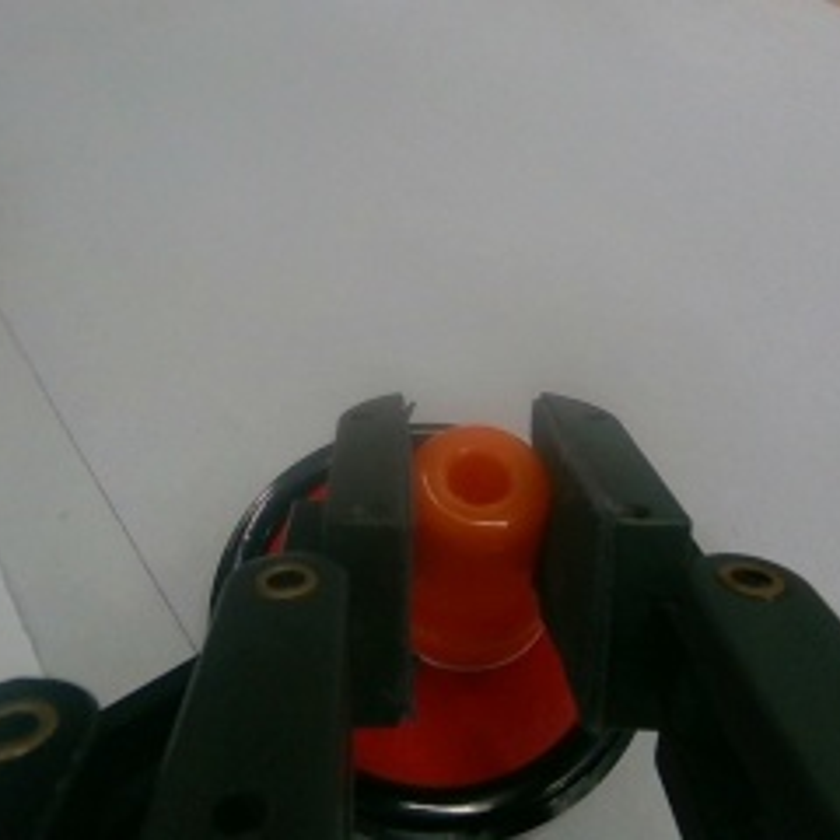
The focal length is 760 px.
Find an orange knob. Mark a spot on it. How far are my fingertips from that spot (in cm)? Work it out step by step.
Where the fingertips would meet: pixel (464, 463), depth ≈ 11.2 cm
Orange knob: pixel (481, 474), depth ≈ 9.6 cm
Ahead = object depth - fingertip depth = 9.6 - 11.2 = -1.6 cm
Right of the fingertips ≈ 0.1 cm
Down from the fingertips ≈ 0.0 cm
Distance = √(ahead² + right² + down²) = √((-1.6)² + 0.1² + 0.0²) = 1.6 cm
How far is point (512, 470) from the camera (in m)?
0.09
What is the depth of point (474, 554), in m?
0.09
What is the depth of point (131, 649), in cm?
12.6
